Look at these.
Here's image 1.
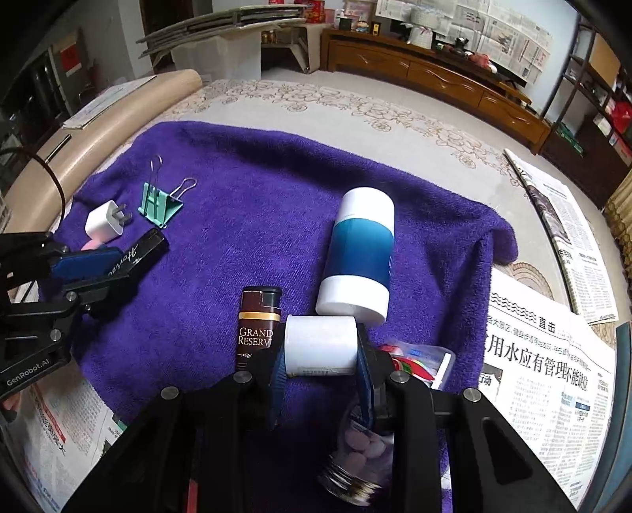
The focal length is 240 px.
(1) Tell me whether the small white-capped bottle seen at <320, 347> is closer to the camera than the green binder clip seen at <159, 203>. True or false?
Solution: true
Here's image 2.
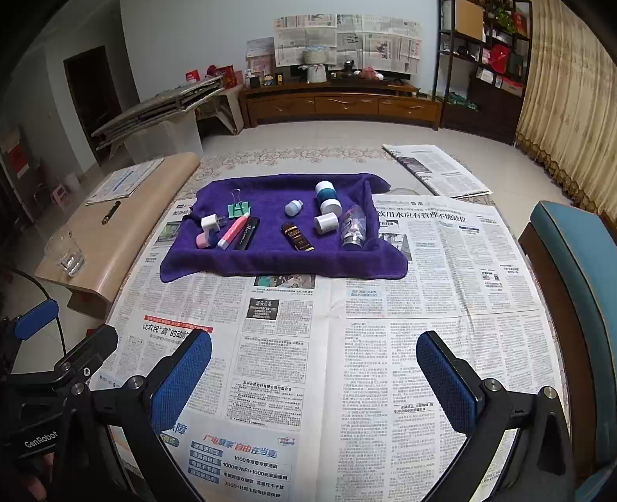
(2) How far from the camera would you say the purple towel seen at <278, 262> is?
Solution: 33.4 cm
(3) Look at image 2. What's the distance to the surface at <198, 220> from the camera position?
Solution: 42.1 cm
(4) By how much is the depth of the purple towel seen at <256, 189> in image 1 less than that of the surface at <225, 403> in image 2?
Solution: 5.0 cm
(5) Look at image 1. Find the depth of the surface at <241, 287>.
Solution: 14.1 cm
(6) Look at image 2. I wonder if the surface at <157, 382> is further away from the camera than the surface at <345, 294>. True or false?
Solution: false
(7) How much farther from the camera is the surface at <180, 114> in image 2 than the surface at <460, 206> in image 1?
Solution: 94.5 cm
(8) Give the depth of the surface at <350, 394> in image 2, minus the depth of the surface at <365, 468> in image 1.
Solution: 15.8 cm
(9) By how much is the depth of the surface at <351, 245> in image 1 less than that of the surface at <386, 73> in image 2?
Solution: 154.2 cm
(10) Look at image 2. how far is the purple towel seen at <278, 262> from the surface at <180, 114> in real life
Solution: 131.1 cm
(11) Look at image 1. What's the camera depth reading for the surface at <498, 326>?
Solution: 14.0 cm
